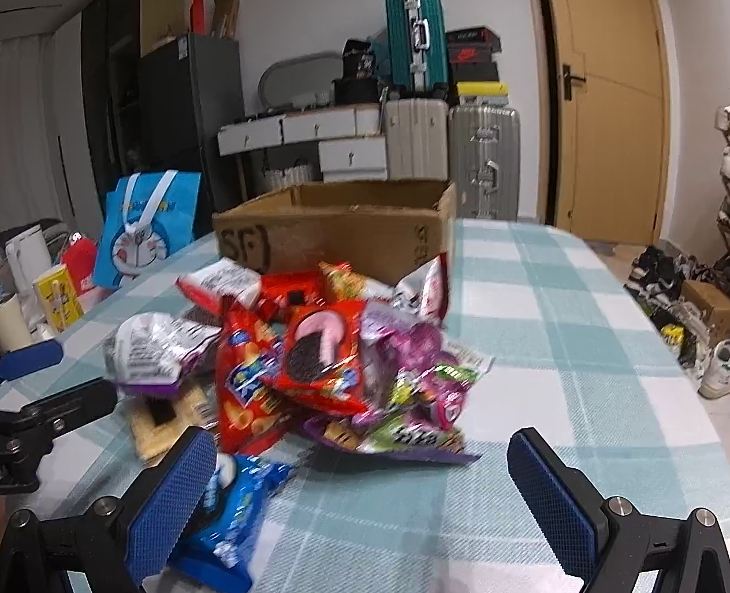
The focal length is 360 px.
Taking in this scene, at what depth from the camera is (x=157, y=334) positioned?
224mm

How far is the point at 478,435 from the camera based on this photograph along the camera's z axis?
0.688ft

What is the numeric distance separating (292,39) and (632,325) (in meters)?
2.945

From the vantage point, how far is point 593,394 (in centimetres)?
22.4

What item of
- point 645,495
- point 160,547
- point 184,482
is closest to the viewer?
point 160,547

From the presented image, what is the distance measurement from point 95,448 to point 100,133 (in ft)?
11.941

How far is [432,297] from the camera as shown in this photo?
246 mm

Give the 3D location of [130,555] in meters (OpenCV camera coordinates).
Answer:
(-0.047, 0.050, 0.044)

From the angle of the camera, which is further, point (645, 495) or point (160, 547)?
point (645, 495)

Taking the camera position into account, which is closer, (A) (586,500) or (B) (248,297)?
(A) (586,500)

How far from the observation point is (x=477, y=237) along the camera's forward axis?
57.1cm

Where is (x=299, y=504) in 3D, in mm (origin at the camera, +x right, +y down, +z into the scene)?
(-37, 117, 174)

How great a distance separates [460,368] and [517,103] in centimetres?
263.6

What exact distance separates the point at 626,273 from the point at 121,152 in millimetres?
3975

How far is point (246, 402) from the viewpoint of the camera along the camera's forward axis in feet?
0.657

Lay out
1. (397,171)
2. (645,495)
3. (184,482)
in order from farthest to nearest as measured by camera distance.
(397,171)
(645,495)
(184,482)

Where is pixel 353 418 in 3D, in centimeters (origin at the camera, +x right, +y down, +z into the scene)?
(-0.6, 6.2, 17.5)

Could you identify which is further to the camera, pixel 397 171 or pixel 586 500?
pixel 397 171

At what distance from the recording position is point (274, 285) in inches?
11.76

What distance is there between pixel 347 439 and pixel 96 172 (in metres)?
3.833

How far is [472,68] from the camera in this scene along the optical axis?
6.113 feet

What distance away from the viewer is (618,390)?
22.2cm

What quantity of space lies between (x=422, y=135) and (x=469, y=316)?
1974 millimetres
